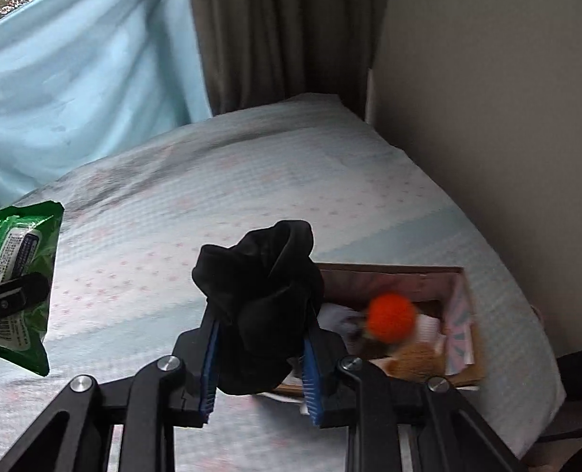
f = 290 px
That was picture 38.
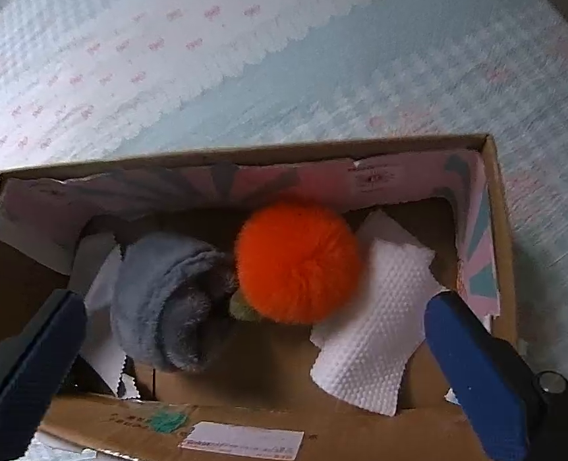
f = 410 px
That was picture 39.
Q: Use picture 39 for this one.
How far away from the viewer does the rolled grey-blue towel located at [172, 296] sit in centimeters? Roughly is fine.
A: 22
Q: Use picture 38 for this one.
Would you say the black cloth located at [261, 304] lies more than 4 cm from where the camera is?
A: Yes.
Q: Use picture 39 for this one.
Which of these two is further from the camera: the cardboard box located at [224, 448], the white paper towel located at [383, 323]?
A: white paper towel
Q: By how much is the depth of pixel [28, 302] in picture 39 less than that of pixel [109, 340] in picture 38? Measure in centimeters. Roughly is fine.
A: 15
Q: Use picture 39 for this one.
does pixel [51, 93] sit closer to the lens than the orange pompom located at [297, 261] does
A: No.
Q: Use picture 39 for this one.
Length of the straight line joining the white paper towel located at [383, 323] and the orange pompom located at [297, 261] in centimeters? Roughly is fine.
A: 6
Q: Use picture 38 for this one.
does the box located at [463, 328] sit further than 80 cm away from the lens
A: No.
